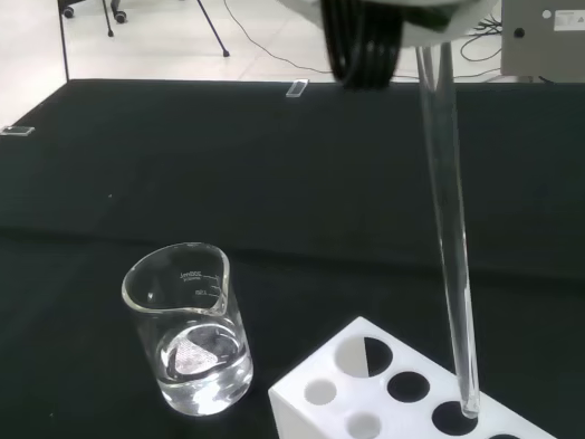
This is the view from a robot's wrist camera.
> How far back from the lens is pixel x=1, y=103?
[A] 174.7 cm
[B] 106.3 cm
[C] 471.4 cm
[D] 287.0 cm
[D] 287.0 cm
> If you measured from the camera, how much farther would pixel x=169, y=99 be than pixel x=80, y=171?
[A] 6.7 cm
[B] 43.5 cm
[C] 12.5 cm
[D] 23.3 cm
[C] 12.5 cm
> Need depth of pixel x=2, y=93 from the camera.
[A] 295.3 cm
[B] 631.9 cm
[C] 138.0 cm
[A] 295.3 cm
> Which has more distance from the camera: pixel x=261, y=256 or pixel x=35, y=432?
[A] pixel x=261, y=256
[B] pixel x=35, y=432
[A] pixel x=261, y=256
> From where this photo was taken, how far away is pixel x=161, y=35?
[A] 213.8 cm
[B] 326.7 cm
[B] 326.7 cm
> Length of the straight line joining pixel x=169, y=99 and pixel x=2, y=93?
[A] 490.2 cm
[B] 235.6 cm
[B] 235.6 cm
